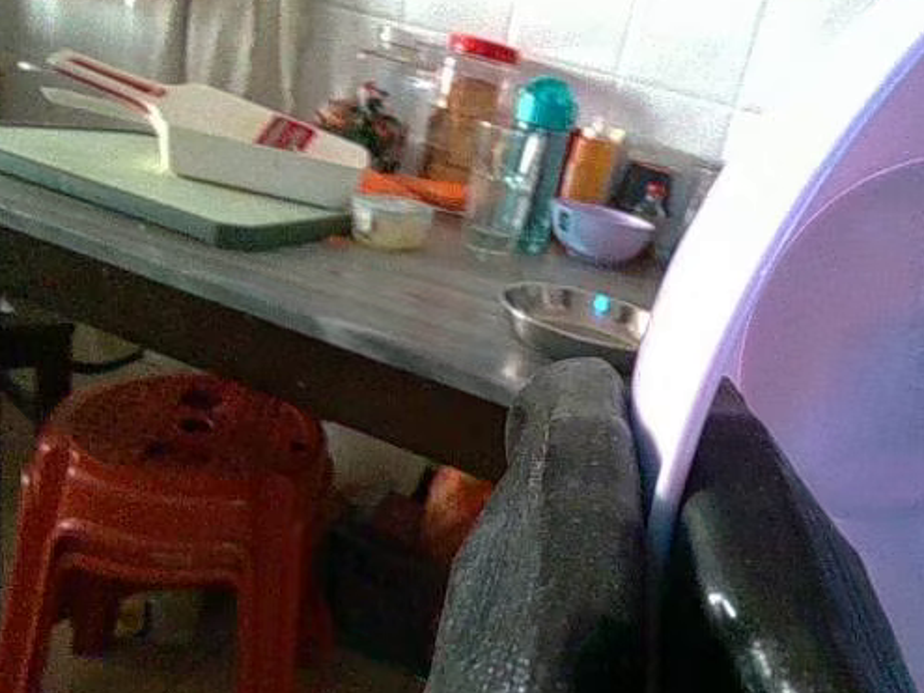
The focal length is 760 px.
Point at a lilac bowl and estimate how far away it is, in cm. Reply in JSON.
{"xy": [602, 234], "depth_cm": 96.6}
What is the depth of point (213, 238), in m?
0.644
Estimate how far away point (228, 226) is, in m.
0.644
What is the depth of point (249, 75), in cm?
125.9
